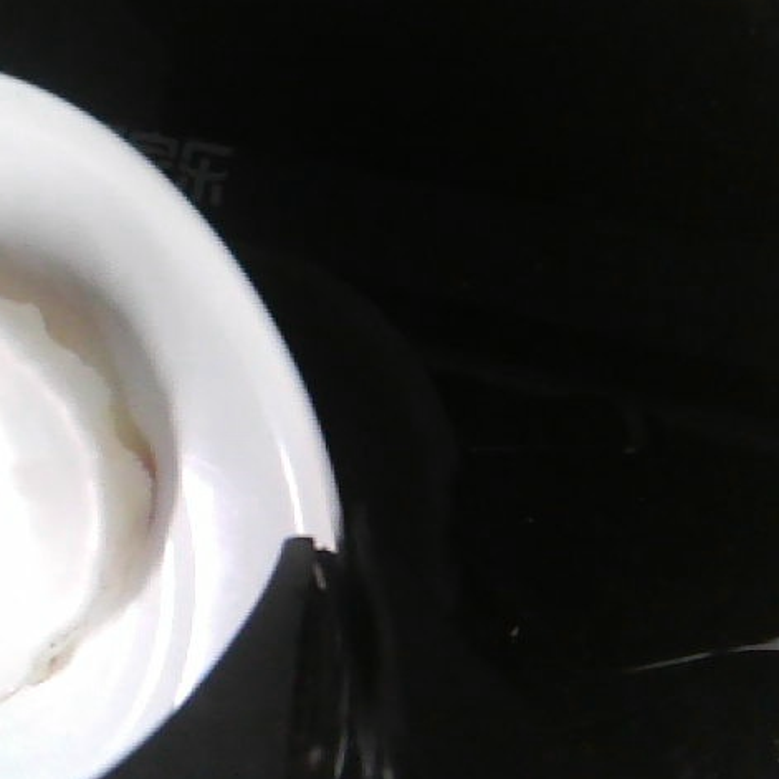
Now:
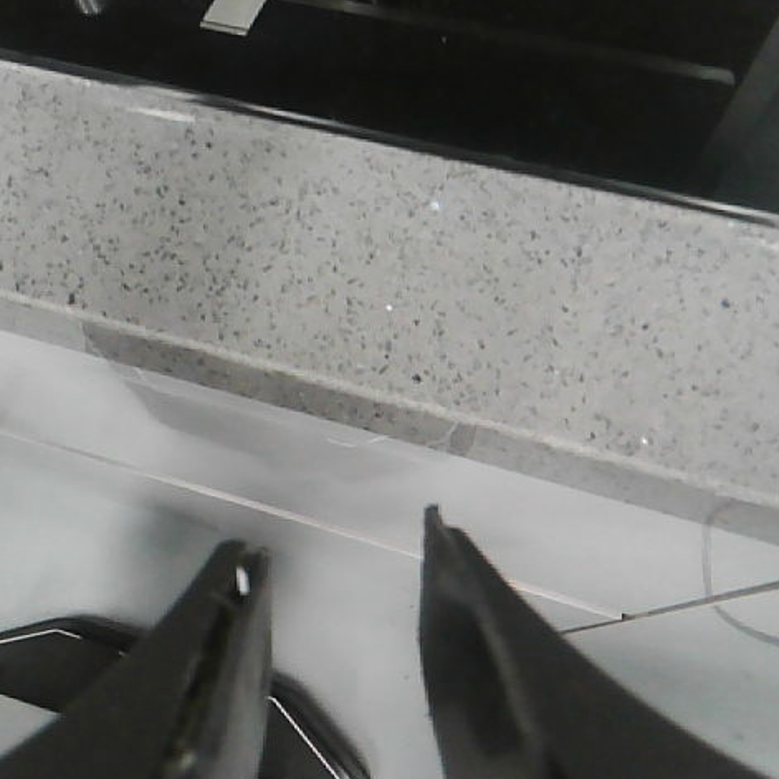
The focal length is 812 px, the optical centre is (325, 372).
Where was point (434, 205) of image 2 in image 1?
out of view
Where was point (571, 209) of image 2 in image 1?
out of view
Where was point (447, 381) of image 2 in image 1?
out of view
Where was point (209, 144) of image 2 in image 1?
out of view
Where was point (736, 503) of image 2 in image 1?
out of view
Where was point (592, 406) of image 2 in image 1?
out of view
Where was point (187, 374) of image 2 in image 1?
out of view
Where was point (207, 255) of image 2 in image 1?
out of view
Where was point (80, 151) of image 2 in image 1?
out of view
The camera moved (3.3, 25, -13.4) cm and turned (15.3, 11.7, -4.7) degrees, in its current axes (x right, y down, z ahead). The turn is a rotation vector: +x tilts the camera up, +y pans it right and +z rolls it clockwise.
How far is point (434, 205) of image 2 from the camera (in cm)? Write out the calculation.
Match in image 1: out of view, so can't triangulate
Depth ≈ 26.5 cm
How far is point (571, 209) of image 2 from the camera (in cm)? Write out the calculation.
Match in image 1: out of view, so can't triangulate
Depth ≈ 26.1 cm
